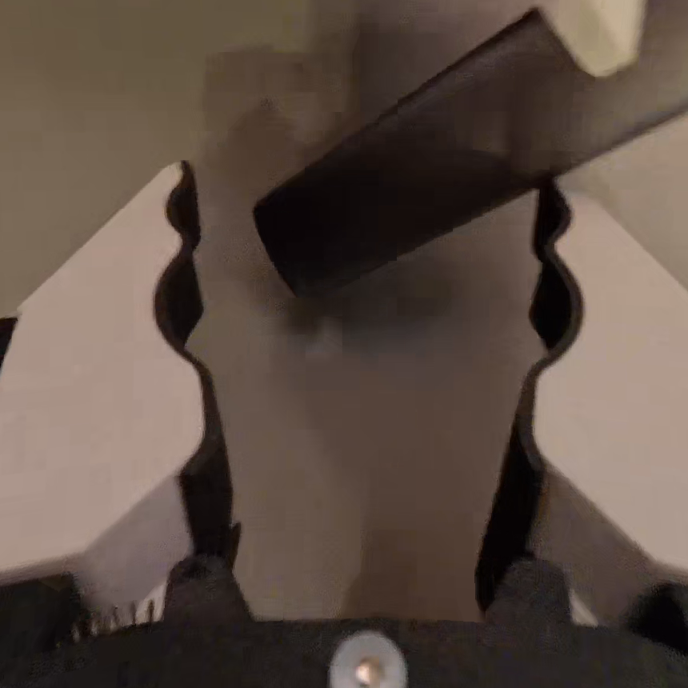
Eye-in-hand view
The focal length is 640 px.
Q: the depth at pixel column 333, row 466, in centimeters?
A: 17.3 centimeters
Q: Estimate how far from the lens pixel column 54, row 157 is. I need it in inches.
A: 8.2 inches
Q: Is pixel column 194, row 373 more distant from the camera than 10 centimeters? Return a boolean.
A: false
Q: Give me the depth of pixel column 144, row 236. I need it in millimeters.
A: 105 millimeters
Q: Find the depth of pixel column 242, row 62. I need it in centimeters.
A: 19.6 centimeters
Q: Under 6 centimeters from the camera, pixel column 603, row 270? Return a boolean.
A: false
